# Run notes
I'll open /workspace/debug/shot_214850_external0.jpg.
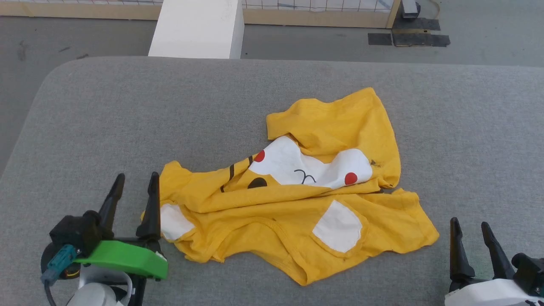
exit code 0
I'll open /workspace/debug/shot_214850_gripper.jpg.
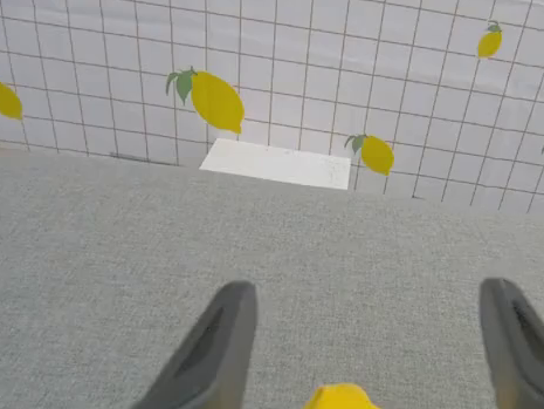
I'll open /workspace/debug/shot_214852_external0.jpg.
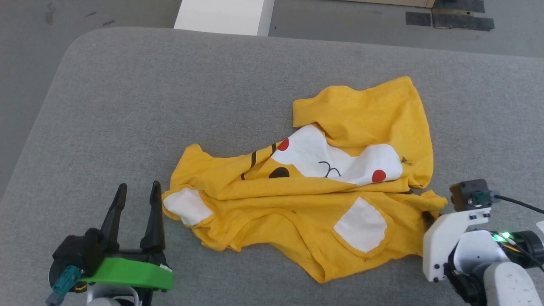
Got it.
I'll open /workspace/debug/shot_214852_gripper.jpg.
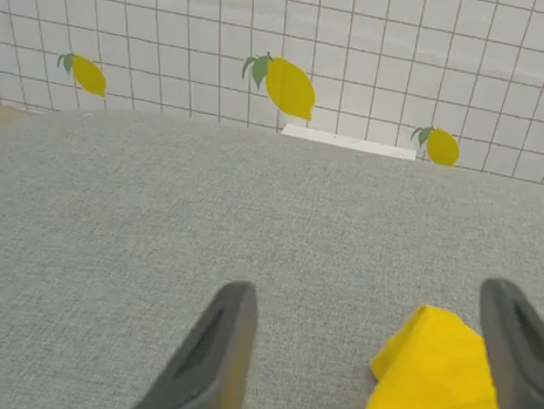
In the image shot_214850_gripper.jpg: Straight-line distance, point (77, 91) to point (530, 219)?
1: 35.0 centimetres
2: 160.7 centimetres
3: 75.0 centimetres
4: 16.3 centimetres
3
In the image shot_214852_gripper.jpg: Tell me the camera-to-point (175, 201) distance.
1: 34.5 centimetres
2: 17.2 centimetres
1
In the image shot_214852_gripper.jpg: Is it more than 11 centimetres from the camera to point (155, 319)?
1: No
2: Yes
2
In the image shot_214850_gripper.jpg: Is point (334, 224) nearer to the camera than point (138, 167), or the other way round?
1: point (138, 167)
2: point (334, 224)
2
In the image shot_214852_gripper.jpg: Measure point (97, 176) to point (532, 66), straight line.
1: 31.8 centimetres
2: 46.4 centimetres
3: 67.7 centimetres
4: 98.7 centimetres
3
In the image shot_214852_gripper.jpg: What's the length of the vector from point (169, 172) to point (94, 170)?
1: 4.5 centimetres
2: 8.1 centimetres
1
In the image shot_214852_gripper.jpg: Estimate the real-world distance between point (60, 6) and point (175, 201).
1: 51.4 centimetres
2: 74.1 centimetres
2
